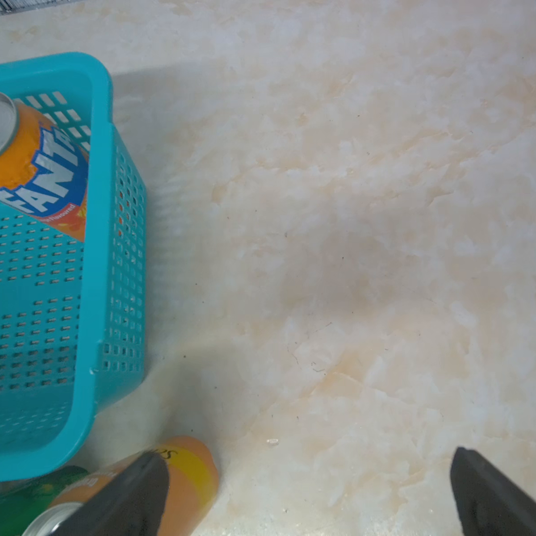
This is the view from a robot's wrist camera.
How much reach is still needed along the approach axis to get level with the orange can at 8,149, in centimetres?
14.1

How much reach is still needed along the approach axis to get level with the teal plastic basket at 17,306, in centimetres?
18.7

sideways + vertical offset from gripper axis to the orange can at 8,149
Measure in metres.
0.193 left, 0.074 up

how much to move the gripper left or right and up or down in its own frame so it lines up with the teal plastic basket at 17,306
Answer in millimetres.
288 left, 60 down

